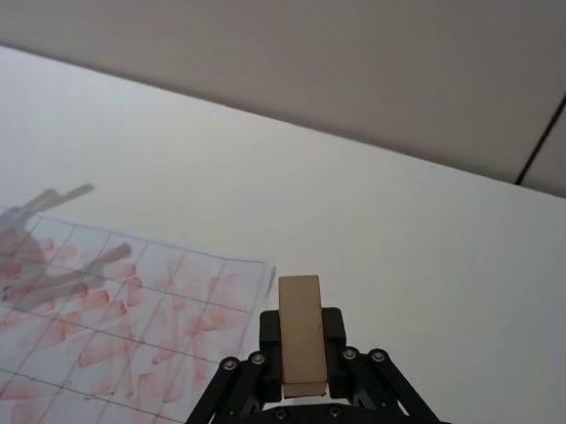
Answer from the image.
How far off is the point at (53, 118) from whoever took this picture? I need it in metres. 0.424 metres
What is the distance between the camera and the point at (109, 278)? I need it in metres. 0.300 metres
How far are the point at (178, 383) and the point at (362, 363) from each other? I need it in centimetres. 15.2 centimetres
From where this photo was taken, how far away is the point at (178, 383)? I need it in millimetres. 249 millimetres
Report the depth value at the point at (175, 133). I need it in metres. 0.408 metres
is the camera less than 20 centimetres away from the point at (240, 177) nope
